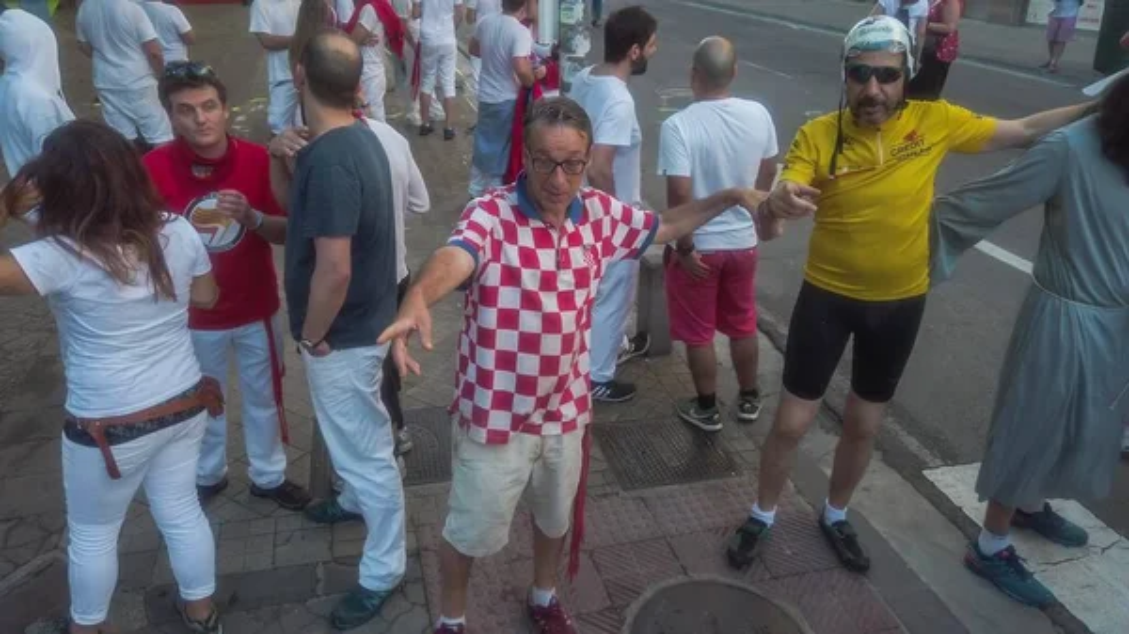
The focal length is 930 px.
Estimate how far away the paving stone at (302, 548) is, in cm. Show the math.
Edges: (275, 549), (330, 543)
True size ≈ 22.0 cm
Size in the image = √((330 − 275)² + (549 − 543)²) = 55 px
Distance from the camera = focal length × true size / size in the image = 930 × 22.0 / 55 = 372.0 cm
